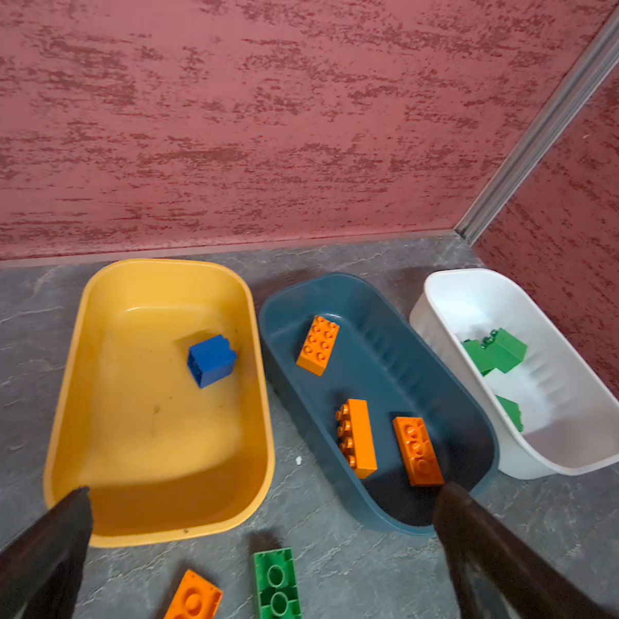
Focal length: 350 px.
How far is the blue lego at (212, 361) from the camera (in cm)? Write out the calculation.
Actual size ≈ 4.0 cm
Edge pixels: (203, 341), (221, 378)
Size in pixels = √((221 - 203)² + (378 - 341)²) = 41 px
Depth = focal length × actual size / size in pixels = 350 × 4.0 / 41 = 34.1 cm
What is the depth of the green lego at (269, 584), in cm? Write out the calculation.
Actual size ≈ 3.1 cm
Edge pixels: (256, 586), (295, 583)
Size in pixels = √((295 - 256)² + (586 - 583)²) = 39 px
Depth = focal length × actual size / size in pixels = 350 × 3.1 / 39 = 27.8 cm
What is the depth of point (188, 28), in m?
0.317
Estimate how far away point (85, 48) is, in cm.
30.4
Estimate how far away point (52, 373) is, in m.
0.346
